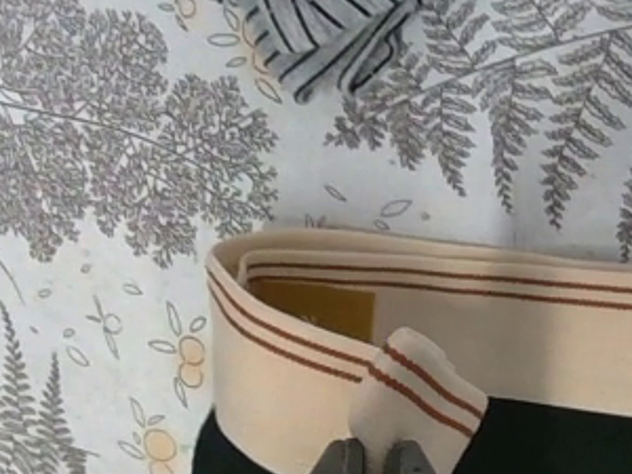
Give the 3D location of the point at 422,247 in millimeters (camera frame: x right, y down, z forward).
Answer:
(27, 3, 228)

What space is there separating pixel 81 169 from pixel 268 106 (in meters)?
0.072

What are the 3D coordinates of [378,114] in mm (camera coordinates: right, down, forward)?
(16, -30, 237)

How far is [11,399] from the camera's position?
0.325 meters

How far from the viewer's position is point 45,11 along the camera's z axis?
0.949ft

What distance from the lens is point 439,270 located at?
22.2cm

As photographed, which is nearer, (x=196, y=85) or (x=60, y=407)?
(x=196, y=85)

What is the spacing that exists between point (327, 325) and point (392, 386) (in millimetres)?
67

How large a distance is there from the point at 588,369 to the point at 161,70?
147 millimetres

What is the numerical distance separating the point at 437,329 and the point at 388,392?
0.062 metres

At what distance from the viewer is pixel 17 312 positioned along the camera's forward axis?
0.316 metres

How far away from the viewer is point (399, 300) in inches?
8.87

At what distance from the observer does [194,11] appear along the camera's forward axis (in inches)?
10.27

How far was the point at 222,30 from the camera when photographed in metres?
0.257

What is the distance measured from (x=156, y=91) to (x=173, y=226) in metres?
0.039

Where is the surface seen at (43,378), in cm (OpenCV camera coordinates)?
(-9.3, 4.9, 31.4)

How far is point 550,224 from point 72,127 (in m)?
0.153

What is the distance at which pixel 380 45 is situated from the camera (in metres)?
0.231

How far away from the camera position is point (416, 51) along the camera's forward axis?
22.9cm
